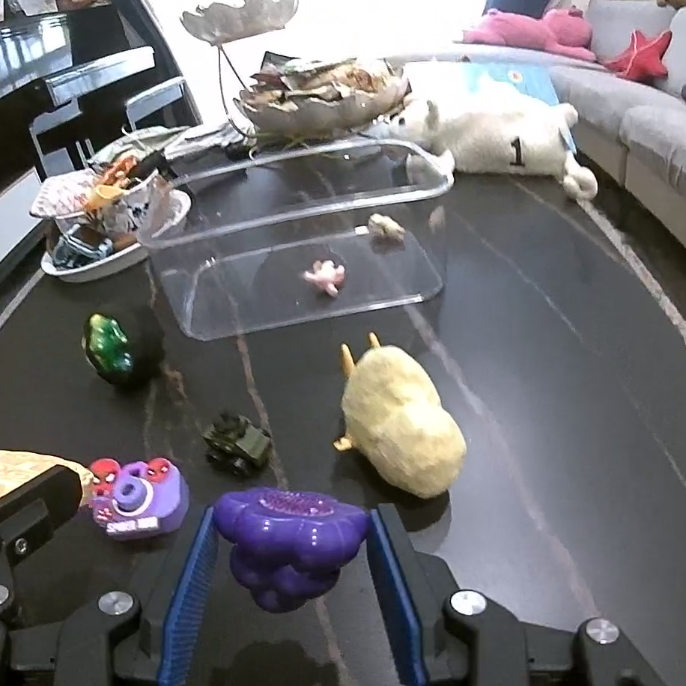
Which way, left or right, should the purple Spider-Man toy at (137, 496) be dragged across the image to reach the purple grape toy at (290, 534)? right
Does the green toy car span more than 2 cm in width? yes
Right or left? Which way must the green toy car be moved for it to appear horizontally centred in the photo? right
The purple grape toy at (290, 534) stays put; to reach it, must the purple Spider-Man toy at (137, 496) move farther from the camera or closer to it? closer
